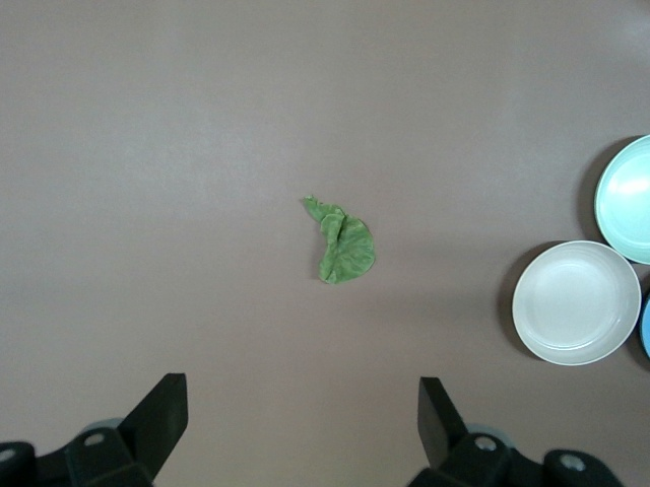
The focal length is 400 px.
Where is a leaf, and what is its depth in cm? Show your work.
Location: (348, 258)
Edges: (335, 205), (350, 279)
Size in pixels = sqrt((350 - 335)^2 + (279 - 205)^2) = 76 px
Physical size: about 11.9 cm
Depth = focal length * physical size / size in pixels = 400 * 11.9 / 76 = 62.6 cm
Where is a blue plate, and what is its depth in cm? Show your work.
Location: (624, 185)
Edges: (622, 150), (622, 254)
Size in pixels = 254 - 150 = 104 px
Physical size: about 15.5 cm
Depth = focal length * physical size / size in pixels = 400 * 15.5 / 104 = 59.6 cm
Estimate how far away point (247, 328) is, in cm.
63.2
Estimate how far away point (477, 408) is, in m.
0.645
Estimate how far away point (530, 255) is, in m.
0.616
